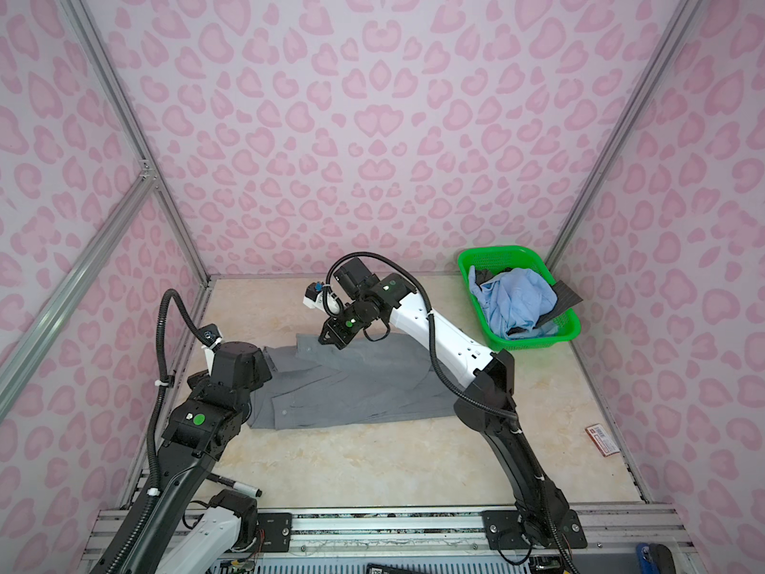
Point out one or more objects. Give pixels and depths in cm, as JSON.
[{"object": "green plastic basket", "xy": [492, 256], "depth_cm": 118.4}, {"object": "black shirt in basket", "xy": [566, 298], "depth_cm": 100.9}]
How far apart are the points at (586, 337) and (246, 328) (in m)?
1.025
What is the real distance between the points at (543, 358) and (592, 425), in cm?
20.6
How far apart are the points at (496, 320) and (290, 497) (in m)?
0.677
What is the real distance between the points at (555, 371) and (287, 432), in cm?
74.6
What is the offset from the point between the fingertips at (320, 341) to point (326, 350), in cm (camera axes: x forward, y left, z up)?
2.1, -1.3, -2.4
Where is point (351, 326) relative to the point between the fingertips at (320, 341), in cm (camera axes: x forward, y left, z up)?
-9.4, -7.3, 4.0
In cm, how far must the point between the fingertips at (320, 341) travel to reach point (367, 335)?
13.3
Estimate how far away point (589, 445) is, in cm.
86.2
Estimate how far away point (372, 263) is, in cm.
123.5
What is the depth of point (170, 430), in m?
0.480
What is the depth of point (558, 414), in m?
0.916
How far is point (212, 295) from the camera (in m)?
1.197
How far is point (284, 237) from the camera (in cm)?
114.9
